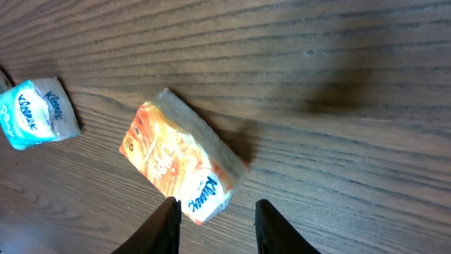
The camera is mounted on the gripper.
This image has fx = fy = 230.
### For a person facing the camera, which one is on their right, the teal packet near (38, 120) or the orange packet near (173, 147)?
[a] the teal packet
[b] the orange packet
a

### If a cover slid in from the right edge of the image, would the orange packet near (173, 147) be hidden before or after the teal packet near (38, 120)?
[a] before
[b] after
a

